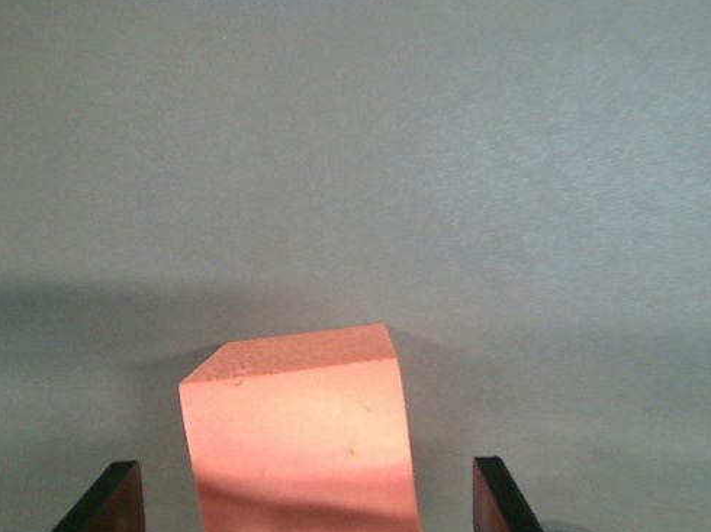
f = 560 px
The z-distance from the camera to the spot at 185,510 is 21.1 cm.
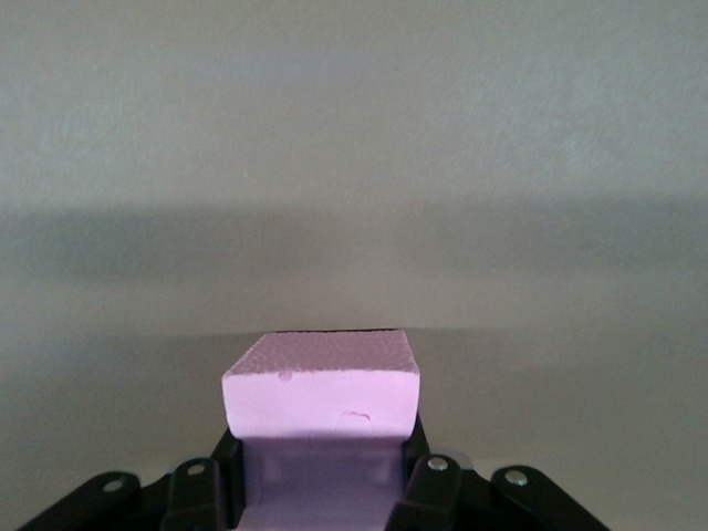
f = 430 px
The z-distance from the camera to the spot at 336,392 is 12.8 cm.
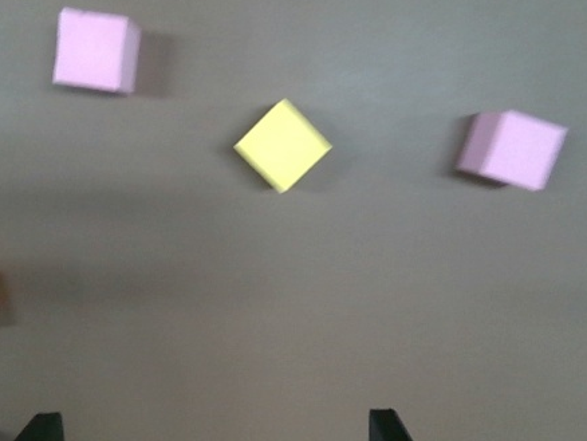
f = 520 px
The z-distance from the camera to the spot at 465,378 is 60.0 cm.
